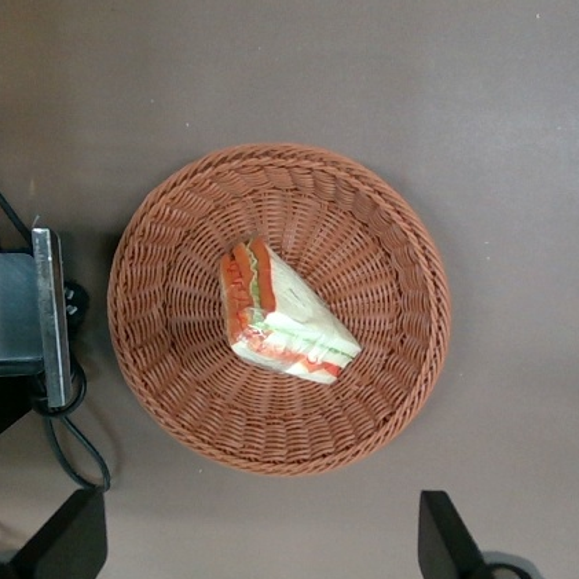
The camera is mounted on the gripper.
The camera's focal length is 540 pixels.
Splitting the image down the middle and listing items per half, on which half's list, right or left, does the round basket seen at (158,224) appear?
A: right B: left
B: left
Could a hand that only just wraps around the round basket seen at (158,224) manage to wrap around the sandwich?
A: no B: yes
B: yes
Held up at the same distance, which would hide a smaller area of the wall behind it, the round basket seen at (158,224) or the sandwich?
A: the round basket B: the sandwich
B: the sandwich
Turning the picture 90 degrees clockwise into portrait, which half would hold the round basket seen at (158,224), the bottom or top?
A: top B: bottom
A: top
